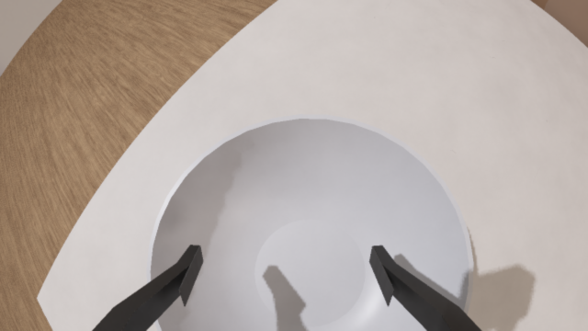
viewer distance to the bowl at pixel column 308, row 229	18 cm.
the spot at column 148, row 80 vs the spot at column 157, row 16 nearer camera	The spot at column 148, row 80.
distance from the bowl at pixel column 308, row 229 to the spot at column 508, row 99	23 cm.
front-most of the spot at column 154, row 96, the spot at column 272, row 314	The spot at column 272, row 314.
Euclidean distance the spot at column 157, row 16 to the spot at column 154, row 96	78 cm.
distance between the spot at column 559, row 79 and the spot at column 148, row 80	165 cm.
